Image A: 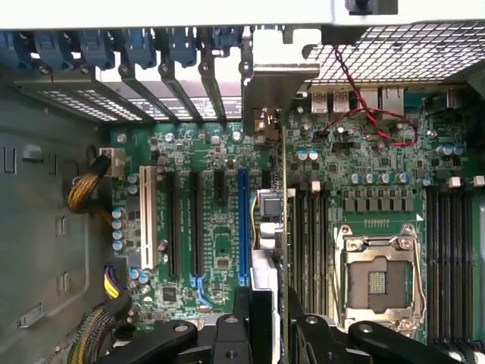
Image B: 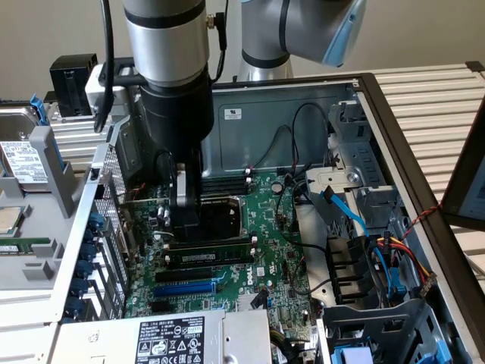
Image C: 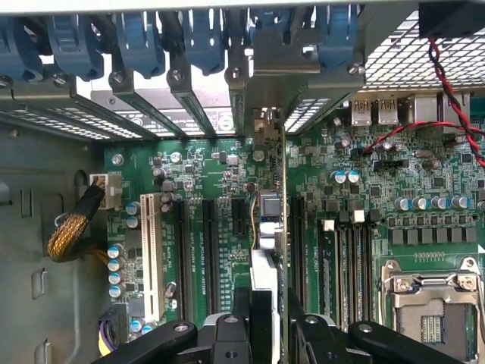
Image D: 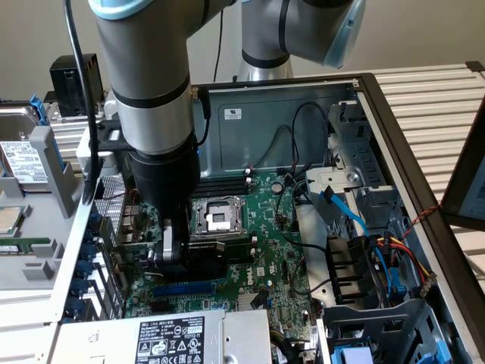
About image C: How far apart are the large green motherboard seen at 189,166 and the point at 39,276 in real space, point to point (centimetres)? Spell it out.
eleven centimetres
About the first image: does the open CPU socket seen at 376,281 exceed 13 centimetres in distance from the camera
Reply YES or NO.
YES
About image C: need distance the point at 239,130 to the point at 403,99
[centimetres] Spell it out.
eleven centimetres
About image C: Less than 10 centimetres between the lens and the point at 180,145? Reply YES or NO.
NO
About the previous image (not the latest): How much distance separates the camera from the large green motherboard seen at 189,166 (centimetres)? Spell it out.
twenty-one centimetres
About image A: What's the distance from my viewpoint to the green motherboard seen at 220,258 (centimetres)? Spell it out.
twenty-six centimetres
